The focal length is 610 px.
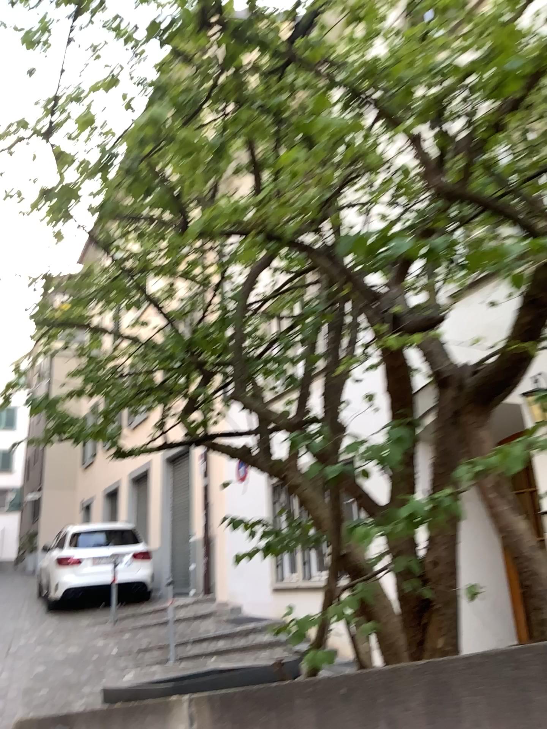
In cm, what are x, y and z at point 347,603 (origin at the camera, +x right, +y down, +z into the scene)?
(24, 80, 202)

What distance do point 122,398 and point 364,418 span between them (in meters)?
1.18

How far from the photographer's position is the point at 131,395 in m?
2.54

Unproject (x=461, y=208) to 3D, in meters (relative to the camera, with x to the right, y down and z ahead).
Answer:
(0.57, -0.48, 1.88)

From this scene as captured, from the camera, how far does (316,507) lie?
7.44 feet

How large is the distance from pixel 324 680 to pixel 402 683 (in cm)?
23

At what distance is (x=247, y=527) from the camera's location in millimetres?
2375

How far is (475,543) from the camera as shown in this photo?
1637 millimetres

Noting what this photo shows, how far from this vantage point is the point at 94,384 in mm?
2484

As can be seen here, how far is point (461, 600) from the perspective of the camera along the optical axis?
1.58 m

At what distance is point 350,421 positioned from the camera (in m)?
3.01

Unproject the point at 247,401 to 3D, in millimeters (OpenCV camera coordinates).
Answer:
(-98, 143, 2227)

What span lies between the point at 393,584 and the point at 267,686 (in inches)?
22.2

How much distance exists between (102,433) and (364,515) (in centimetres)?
125

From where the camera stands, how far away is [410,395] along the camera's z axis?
5.77 feet

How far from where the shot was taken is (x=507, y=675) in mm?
1035
